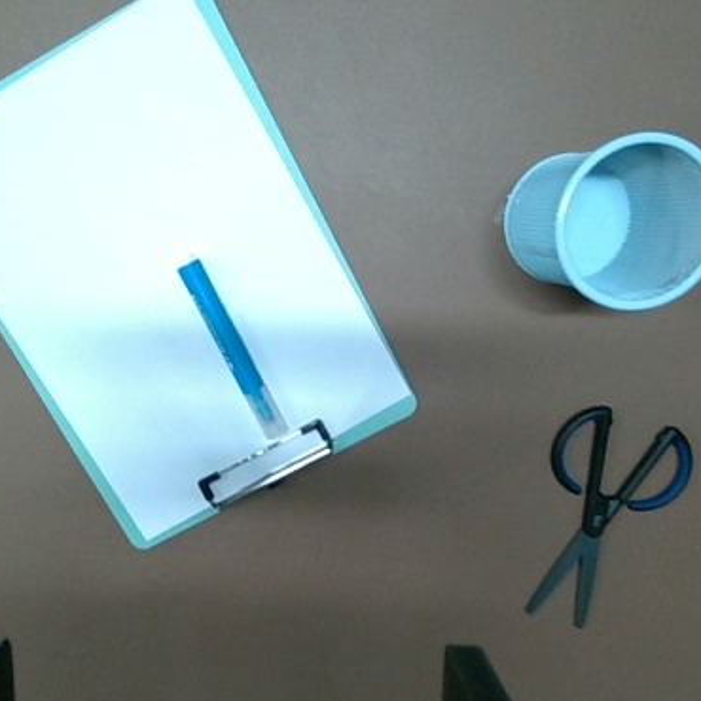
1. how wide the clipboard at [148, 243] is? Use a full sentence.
The real width of the clipboard at [148, 243] is roughly 22.2 cm.
